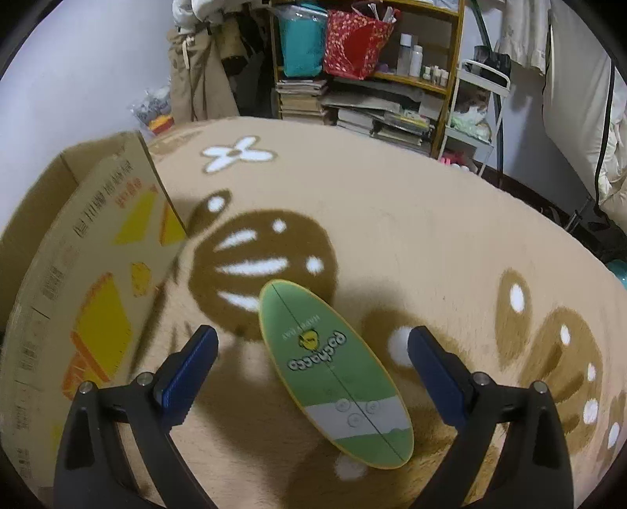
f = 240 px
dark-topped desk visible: Nope.
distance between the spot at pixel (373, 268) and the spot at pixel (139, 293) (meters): 0.18
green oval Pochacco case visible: Yep.
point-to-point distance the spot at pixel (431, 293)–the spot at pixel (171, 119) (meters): 1.20
